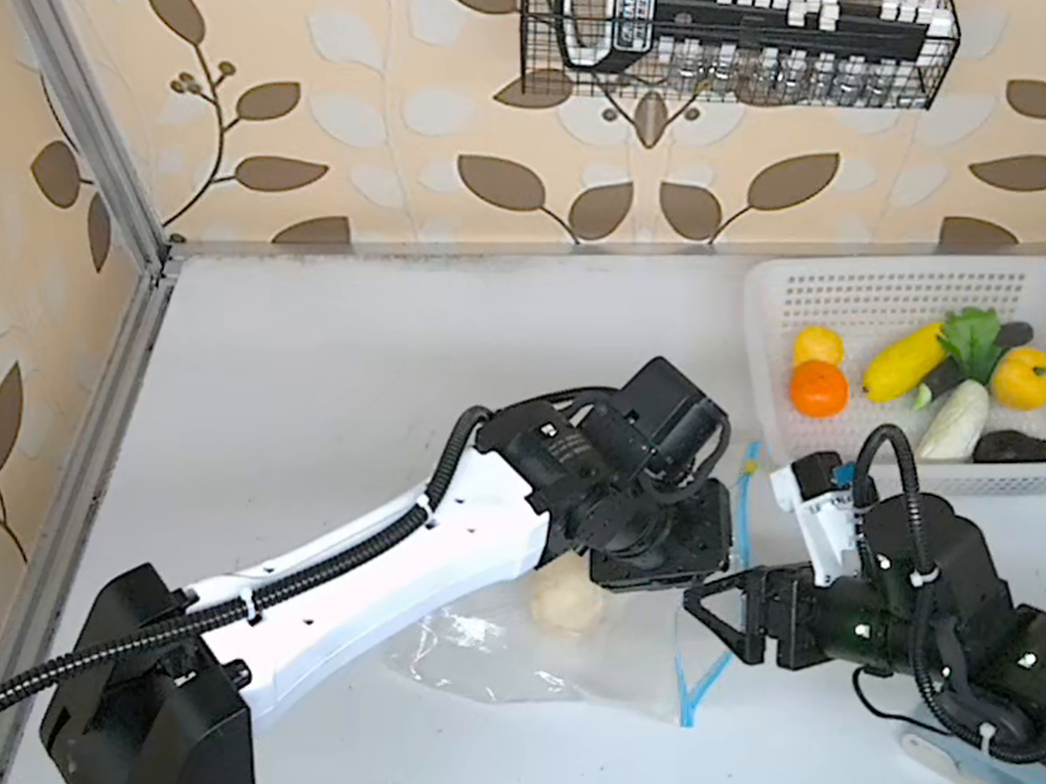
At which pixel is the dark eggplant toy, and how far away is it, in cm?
(998, 444), 99.0 cm
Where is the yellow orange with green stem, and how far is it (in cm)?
(1028, 377), 104.2 cm
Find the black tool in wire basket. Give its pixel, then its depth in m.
(608, 30), 0.876 m
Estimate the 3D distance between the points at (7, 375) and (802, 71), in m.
0.786
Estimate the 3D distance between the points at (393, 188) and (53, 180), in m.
0.351
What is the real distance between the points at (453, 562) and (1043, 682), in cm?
34.5
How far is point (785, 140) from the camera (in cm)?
114.8
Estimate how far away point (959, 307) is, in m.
1.085
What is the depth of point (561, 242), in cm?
125.8
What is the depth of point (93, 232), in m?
1.148
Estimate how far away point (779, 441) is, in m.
0.940
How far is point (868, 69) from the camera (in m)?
0.878
